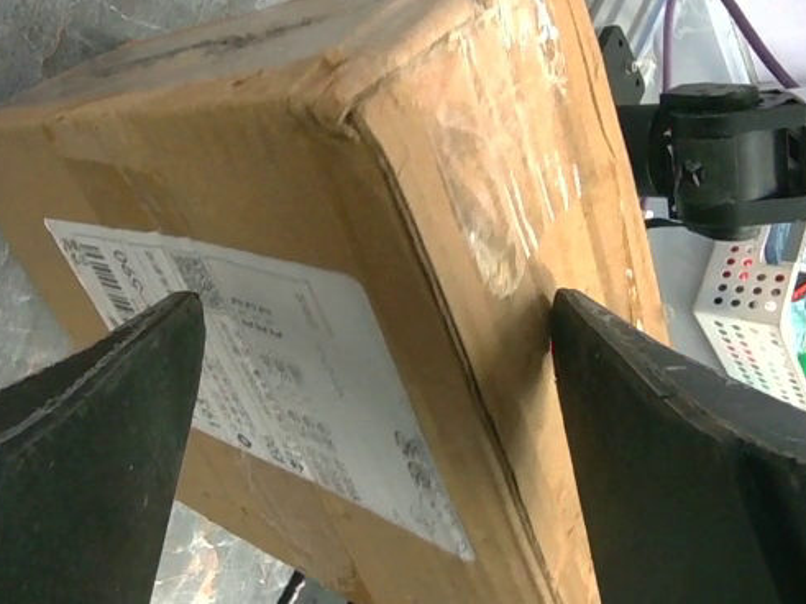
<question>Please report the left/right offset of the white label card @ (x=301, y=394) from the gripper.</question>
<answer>1.6 cm to the left</answer>
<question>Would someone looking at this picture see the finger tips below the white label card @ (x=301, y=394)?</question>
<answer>no</answer>
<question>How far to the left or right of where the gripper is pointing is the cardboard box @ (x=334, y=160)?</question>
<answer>0.5 cm to the left</answer>
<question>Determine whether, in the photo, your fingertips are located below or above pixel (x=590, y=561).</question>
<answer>above</answer>
